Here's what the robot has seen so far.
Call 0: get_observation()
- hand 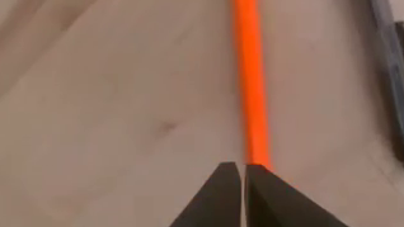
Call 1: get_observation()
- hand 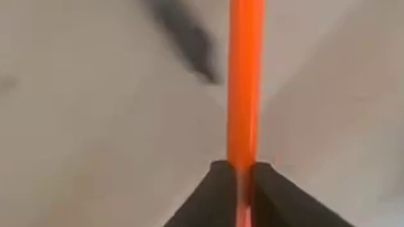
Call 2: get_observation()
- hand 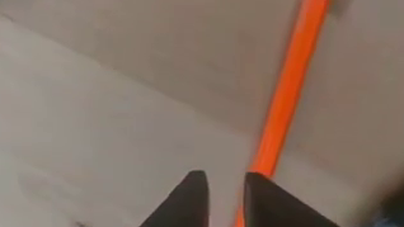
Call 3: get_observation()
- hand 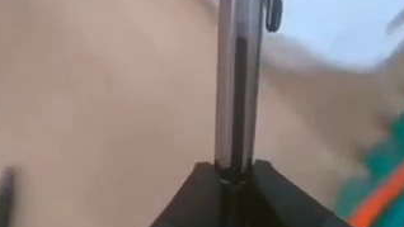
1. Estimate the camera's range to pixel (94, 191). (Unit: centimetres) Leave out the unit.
25.4
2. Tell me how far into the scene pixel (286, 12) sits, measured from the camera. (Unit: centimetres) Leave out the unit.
26.5
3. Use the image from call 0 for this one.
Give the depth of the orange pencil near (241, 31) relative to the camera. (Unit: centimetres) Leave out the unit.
13.6
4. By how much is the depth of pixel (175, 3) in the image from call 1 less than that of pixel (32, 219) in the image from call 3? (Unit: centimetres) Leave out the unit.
7.5
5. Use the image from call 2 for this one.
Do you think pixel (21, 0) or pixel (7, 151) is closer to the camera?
pixel (21, 0)
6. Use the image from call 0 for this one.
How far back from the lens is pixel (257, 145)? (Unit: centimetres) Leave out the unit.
15.0
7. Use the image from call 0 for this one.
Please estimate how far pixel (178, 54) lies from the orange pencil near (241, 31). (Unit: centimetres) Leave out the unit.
2.4
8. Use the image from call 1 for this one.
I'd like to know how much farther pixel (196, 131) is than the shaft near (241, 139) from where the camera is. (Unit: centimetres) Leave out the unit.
10.0
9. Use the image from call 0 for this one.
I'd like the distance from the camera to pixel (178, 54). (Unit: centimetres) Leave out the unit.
14.5
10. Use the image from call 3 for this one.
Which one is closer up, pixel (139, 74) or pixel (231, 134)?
pixel (231, 134)
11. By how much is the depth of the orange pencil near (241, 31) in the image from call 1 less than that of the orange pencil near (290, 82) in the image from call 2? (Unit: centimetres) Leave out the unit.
3.8
